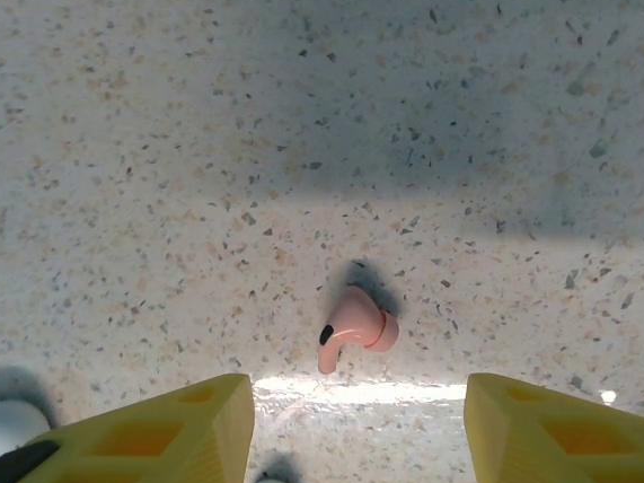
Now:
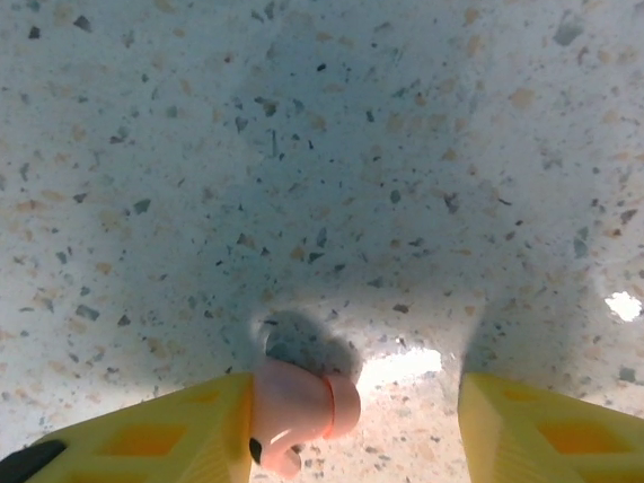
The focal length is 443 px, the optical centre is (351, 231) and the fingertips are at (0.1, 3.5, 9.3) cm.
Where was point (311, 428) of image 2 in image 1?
[367, 334]
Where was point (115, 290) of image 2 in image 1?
[273, 211]
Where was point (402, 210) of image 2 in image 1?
[468, 220]
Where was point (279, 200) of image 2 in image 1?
[398, 190]
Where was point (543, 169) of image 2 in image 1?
[561, 225]
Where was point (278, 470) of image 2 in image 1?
[329, 360]
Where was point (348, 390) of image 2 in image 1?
[393, 324]
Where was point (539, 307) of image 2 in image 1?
[533, 313]
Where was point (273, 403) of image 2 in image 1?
[347, 311]
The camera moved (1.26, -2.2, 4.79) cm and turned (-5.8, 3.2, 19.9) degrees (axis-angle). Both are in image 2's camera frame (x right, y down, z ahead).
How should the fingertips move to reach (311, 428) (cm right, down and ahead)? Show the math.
Match in image 1: (367, 334)
Lens distortion: small
With the camera's turn undone = (367, 334) rotated by (5.8, -3.2, -19.9) degrees = (368, 281)
Parallax in y = 281 − 428 = -147 px
Pixels from centre = 281 − 231 = 50 px
Depth = (focal length × move down − pixels from centre × move ahead) ÷ parallax = (443 × (-2.2) − 50 × 4.79) ÷ (-147) = (-974.6 − 239.5) ÷ (-147) = -1214.1 ÷ (-147) = 8.3 cm
Right of the camera = (x − centre x) × depth ÷ focal length = (311 − 351) × 8.3 ÷ 443 = -0.7 cm
Down from the camera = (y − centre y) × depth ÷ focal length = (428 − 231) × 8.3 ÷ 443 = 3.7 cm
Offset = (right, down, depth) − fingertips = (-0.7, 3.7, 8.3) − (0.1, 3.5, 9.3) = (-0.8, 0.2, -1.0) cm
Would closing now pinch that exact spot? yes
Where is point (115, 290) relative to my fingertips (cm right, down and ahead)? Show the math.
Match in image 1: (273, 211)
Lens distortion: small
With the camera's turn undone = (273, 211) rotated by (5.8, -3.2, -19.9) degrees = (237, 199)
Parallax in x = 237 − 115 = 122 px
Pixels from centre = 237 − 351 = -114 px
Depth = (focal length × move right − pixels from centre × move ahead) ÷ parallax = (443 × 1.26 − (-114) × 4.79) ÷ 122 = (558.18 − (-546.06)) ÷ 122 = 1104.24 ÷ 122 = 9.1 cm
Right of the camera = (x − centre x) × depth ÷ focal length = (115 − 351) × 9.1 ÷ 443 = -4.8 cm
Down from the camera = (y − centre y) × depth ÷ focal length = (290 − 231) × 9.1 ÷ 443 = 1.2 cm
Offset = (right, down, depth) − fingertips = (-4.8, 1.2, 9.1) − (0.1, 3.5, 9.3) = (-4.9, -2.3, -0.2) cm
Would closing now pinch that exact spot? no
